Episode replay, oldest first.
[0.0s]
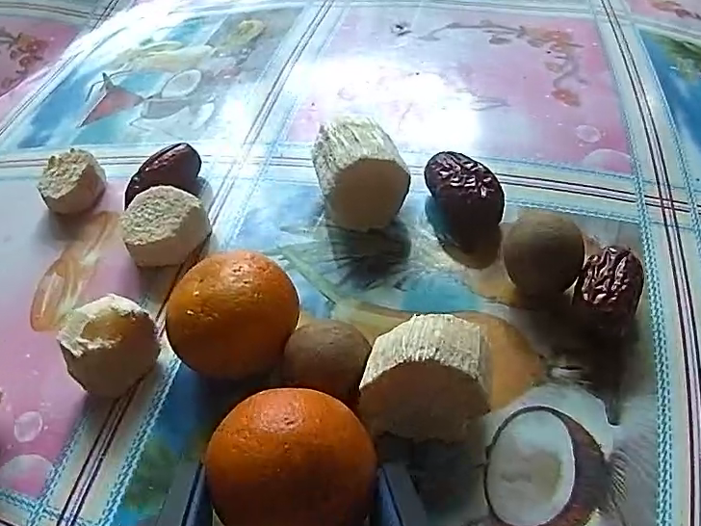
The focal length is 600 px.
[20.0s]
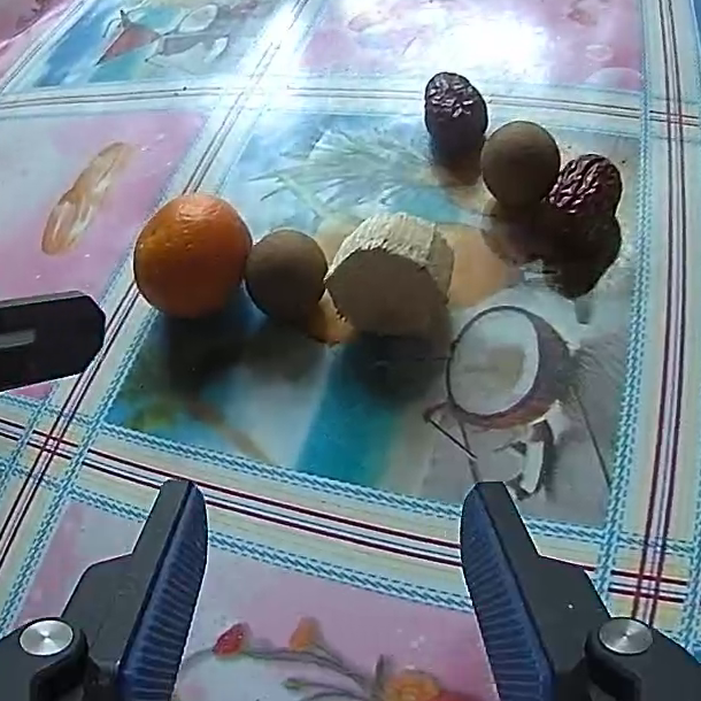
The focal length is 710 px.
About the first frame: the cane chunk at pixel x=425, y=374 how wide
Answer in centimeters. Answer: I'd say 2.7 centimeters.
